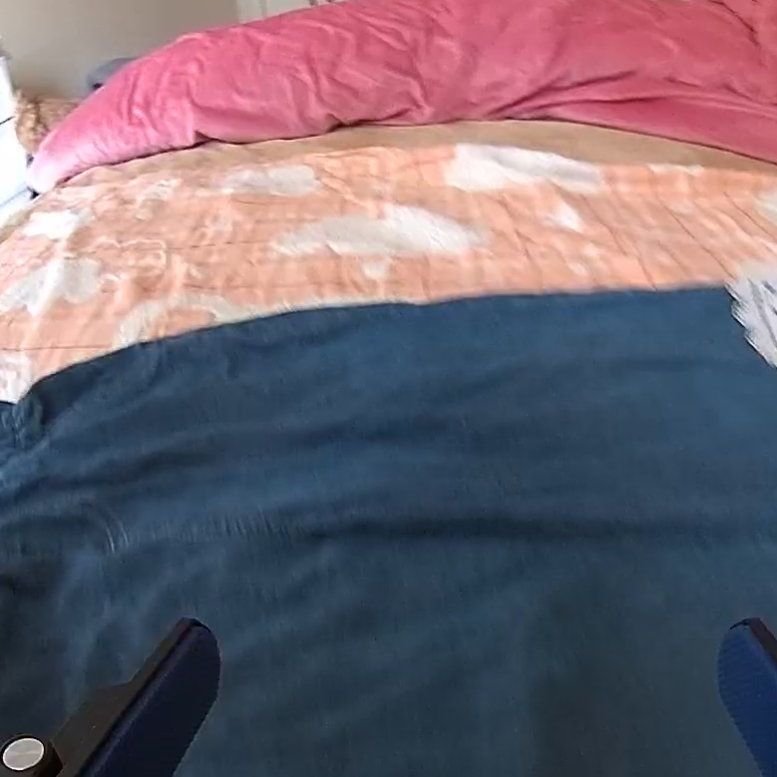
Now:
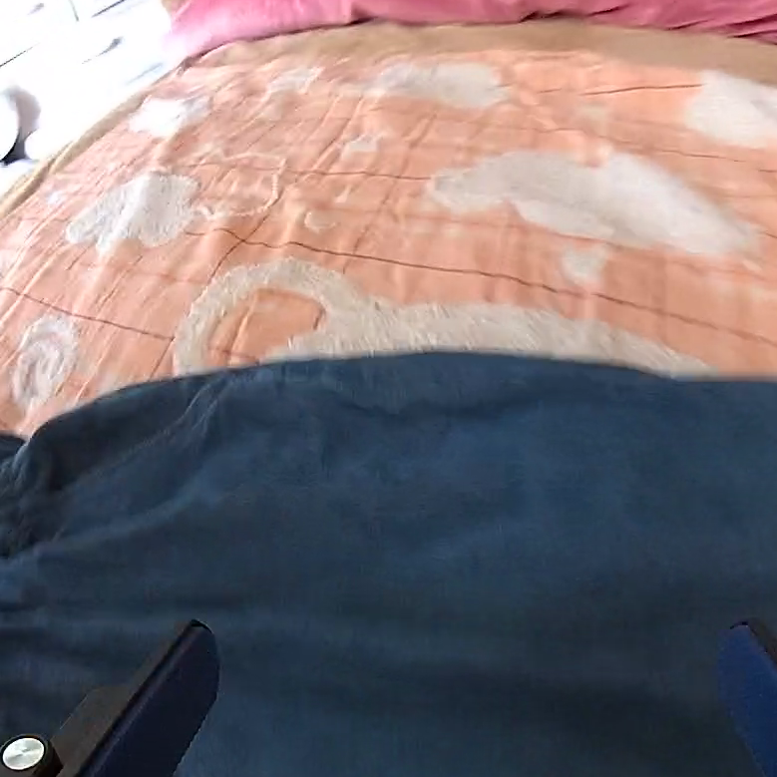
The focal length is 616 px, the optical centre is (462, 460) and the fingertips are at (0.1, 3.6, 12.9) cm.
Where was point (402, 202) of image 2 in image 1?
[255, 255]
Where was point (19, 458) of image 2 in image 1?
[17, 408]
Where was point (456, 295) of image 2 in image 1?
[298, 295]
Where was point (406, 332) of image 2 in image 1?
[270, 312]
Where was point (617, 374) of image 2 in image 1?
[396, 306]
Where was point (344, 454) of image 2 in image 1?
[241, 372]
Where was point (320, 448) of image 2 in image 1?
[226, 369]
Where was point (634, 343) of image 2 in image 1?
[407, 297]
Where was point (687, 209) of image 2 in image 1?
[444, 231]
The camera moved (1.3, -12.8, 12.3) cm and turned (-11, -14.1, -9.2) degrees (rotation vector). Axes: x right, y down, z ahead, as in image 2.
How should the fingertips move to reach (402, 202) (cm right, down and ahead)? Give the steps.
Same point in image 1: (255, 255)
Lens distortion: too large to triangulate
Estimated depth ≈ 32.4 cm
Right of the camera ≈ -3.4 cm
Down from the camera ≈ -14.5 cm
Offset = (right, down, depth) − fingertips = (-3.4, -14.5, 32.4) − (0.1, 3.6, 12.9) = (-3.5, -18.1, 19.5) cm
Would closing now pinch that exact spot? no
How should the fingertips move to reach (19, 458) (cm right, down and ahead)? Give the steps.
Same point in image 1: (17, 408)
Lens distortion: too large to triangulate
Estimated depth ≈ 21.1 cm
Right of the camera ≈ -18.7 cm
Down from the camera ≈ -0.1 cm
Offset = (right, down, depth) − fingertips = (-18.7, -0.1, 21.1) − (0.1, 3.6, 12.9) = (-18.8, -3.7, 8.2) cm
Would closing now pinch that exact spot? no
